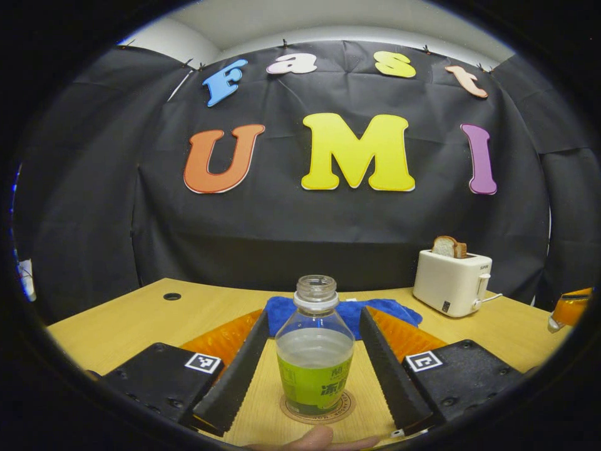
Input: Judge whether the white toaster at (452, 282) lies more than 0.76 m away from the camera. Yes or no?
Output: No.
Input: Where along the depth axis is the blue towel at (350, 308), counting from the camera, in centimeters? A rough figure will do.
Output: 39 cm, roughly.
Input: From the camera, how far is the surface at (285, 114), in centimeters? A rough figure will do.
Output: Approximately 53 cm.
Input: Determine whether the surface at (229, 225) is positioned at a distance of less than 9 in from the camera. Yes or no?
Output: No.
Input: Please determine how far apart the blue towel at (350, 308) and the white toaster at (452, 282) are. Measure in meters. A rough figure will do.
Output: Best guess: 0.24 m.
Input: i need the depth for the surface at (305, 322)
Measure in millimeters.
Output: Somewhere near 114 mm.
